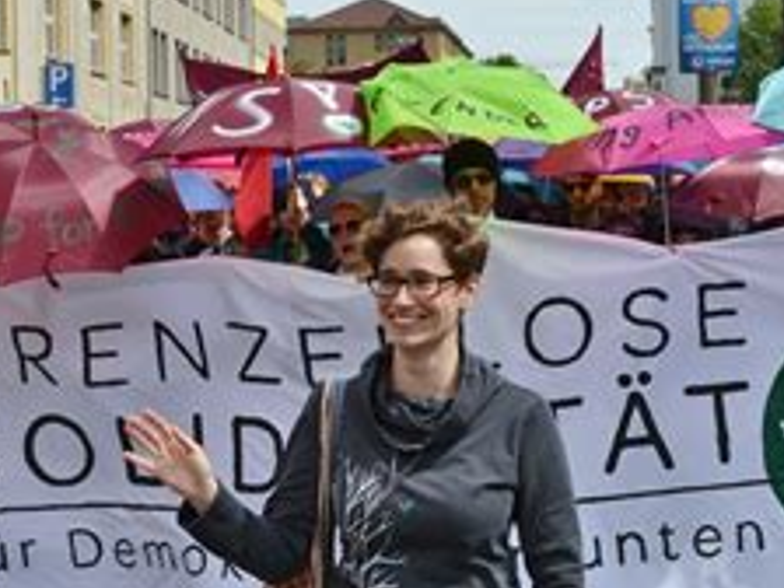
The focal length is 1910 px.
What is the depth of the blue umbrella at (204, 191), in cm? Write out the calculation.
Endpoints: (168, 172), (232, 206)
Actual size ≈ 45.2 cm
Size in pixels = √((232 - 168)² + (206 - 172)²) = 72 px
Depth = focal length · actual size / size in pixels = 1910 · 45.2 / 72 = 1199.1 cm
